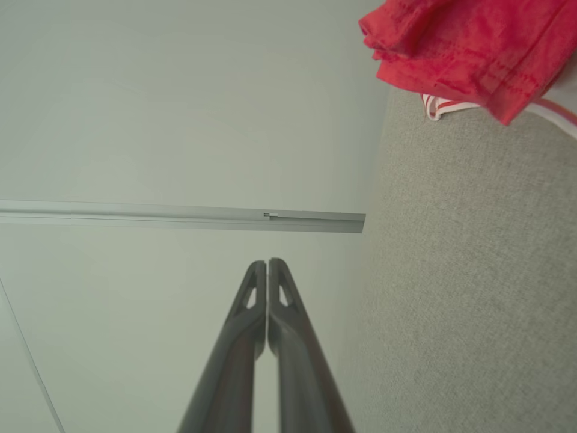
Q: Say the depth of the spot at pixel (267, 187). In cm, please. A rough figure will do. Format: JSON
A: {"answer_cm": 71}
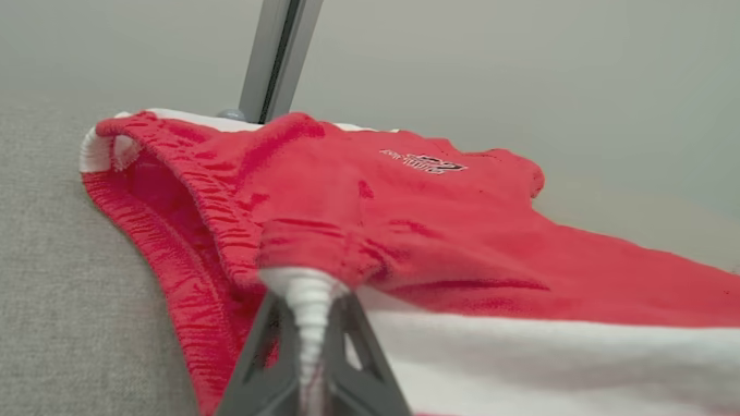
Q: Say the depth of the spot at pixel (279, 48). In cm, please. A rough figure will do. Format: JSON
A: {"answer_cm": 66}
